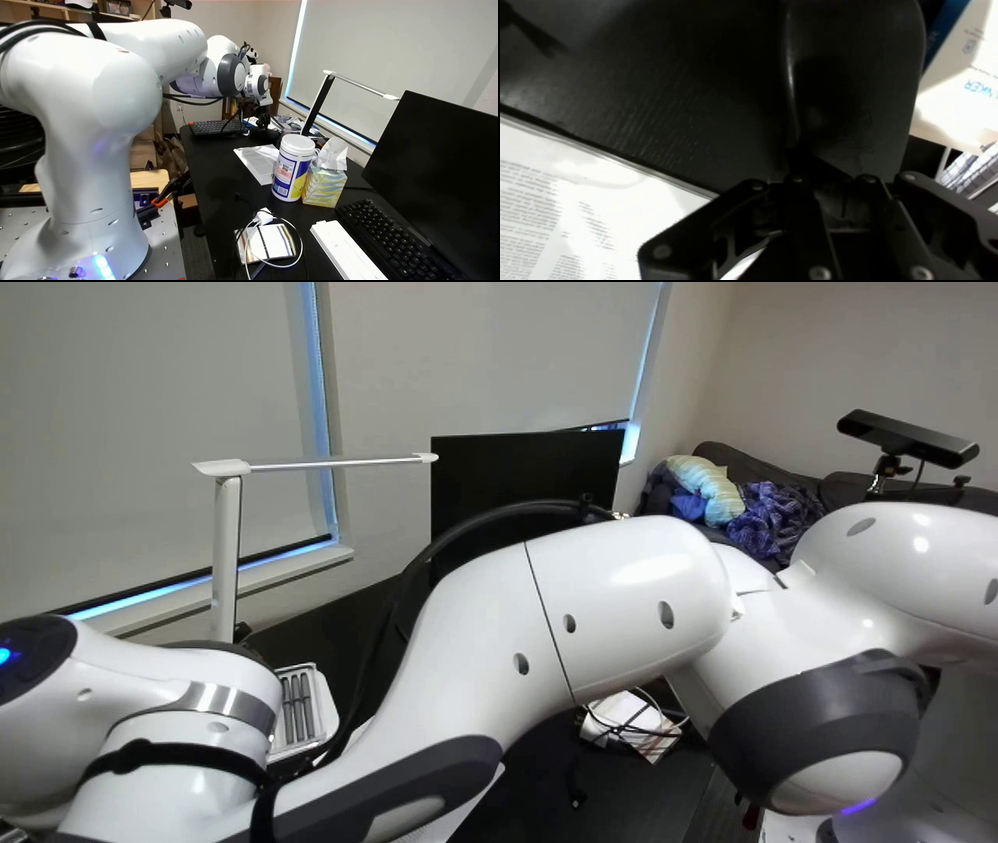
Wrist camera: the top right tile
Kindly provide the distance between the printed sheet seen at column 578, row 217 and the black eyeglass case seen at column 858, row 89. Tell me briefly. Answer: Just about 21.6cm.
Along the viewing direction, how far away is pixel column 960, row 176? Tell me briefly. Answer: Approximately 23.0cm.
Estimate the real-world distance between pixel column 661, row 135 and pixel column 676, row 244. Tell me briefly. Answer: My estimate is 11.7cm.
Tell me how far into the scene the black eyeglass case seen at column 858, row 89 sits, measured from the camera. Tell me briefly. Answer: Looks like 14.9cm.
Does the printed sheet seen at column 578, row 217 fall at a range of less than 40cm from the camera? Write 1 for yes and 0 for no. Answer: 1
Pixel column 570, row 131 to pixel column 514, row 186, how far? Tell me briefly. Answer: About 6.0cm, straight-line.
